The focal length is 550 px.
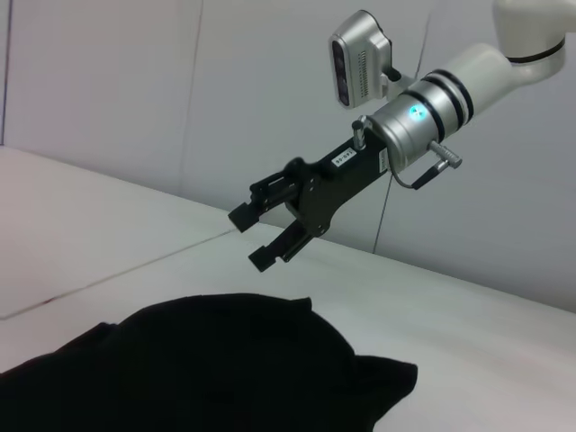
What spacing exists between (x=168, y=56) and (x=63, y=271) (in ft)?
1.65

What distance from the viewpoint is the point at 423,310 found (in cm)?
66.5

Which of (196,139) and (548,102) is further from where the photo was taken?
(196,139)

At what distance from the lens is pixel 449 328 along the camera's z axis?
2.053 ft

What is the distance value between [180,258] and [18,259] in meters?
0.18

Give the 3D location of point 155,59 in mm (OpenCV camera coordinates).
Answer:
(-219, -277, 958)

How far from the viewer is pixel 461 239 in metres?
0.84

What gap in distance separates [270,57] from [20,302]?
566mm

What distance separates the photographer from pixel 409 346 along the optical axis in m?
0.56

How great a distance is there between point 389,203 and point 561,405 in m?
0.43

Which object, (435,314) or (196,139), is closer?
(435,314)

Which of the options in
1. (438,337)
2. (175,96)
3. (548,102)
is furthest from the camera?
(175,96)

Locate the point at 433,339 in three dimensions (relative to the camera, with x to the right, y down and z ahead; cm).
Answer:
(16.1, 12.8, 58.6)

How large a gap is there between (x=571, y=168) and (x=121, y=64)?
74.7cm

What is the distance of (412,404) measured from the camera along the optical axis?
45.1 centimetres

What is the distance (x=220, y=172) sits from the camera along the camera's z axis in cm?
95.9

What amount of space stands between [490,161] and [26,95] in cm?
83.7

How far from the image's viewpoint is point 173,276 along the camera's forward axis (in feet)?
2.03

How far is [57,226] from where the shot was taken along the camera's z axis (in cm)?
70.5

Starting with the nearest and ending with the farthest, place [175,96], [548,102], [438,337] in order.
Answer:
[438,337] < [548,102] < [175,96]

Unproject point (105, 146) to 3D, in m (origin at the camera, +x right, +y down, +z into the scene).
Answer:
(-0.325, -0.135, 1.019)

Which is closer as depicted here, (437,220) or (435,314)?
(435,314)

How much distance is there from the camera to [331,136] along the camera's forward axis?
885 mm
